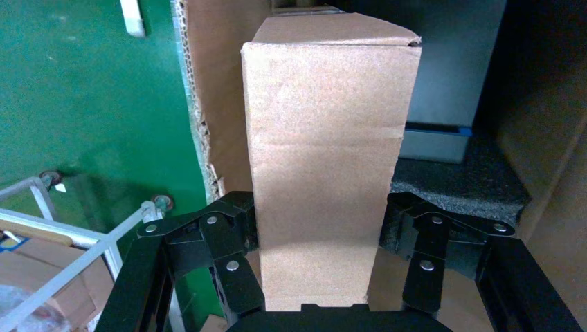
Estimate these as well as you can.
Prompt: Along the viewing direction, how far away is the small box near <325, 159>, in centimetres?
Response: 11.7 centimetres

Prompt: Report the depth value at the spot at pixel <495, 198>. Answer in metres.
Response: 0.315 metres

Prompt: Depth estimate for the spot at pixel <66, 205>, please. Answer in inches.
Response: 54.5 inches

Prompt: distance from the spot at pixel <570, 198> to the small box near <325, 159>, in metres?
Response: 0.278 metres

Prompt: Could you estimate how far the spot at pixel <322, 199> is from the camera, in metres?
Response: 0.128 metres

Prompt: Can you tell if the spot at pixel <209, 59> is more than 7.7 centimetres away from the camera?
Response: yes

